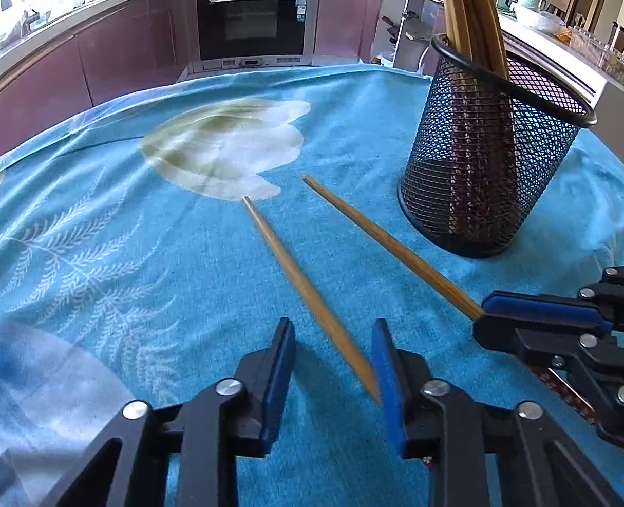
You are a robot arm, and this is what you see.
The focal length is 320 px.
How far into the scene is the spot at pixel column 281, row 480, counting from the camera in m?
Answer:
0.095
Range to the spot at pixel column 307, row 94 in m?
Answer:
0.257
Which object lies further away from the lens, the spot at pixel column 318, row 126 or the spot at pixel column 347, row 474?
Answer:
spot at pixel column 318, row 126
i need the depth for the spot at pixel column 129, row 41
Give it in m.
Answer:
0.972
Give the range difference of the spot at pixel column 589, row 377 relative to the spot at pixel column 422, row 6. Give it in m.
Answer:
-1.036
